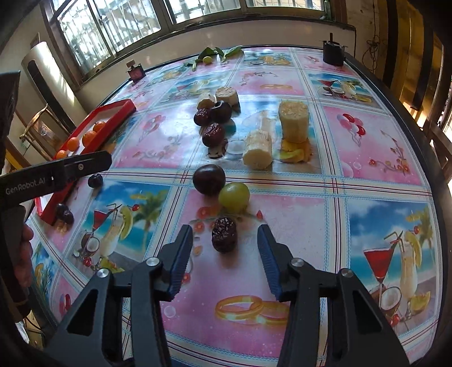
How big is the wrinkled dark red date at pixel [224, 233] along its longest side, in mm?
about 26 mm
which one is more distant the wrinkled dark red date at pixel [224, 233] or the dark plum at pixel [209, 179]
the dark plum
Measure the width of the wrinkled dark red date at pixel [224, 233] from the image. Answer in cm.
about 1.7 cm
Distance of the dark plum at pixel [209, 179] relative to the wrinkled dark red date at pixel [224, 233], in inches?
about 1.7 in
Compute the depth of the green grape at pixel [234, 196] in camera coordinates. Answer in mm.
about 123 mm
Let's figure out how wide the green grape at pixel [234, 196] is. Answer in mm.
about 23 mm
